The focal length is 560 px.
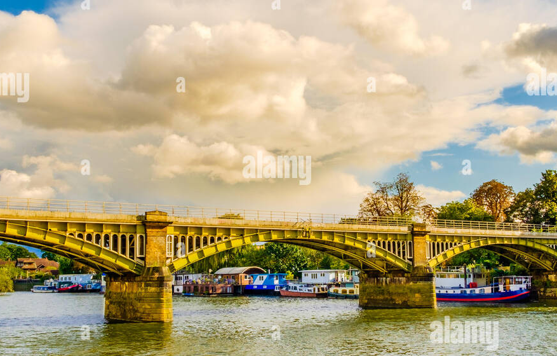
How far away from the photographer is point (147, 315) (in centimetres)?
4817

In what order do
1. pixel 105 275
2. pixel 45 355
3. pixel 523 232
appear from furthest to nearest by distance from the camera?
pixel 523 232
pixel 105 275
pixel 45 355

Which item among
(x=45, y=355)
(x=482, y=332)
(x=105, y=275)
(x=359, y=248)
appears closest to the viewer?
(x=45, y=355)

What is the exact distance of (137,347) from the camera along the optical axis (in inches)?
1384

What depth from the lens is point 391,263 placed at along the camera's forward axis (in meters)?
67.0

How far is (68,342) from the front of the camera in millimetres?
38854

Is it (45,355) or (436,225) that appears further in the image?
(436,225)

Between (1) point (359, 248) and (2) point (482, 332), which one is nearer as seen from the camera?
(2) point (482, 332)

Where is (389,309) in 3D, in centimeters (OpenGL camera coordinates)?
(1335, -1587, -6727)

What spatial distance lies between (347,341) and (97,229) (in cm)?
2256

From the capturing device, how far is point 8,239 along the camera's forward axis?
145ft

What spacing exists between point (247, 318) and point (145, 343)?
24286 mm

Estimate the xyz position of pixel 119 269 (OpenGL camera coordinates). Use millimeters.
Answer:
(-13933, -8031, -48674)

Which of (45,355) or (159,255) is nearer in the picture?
(45,355)

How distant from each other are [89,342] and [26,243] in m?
11.1

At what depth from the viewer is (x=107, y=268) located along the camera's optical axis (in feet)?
163

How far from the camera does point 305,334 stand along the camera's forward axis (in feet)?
145

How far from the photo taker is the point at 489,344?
35.9 m

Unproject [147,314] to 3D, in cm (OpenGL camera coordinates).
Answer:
(-1140, -1182, -4817)

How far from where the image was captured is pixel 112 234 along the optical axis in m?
47.2

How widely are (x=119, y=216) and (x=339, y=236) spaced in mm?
24812

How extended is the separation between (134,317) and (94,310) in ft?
102

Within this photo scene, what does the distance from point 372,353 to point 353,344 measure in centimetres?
426
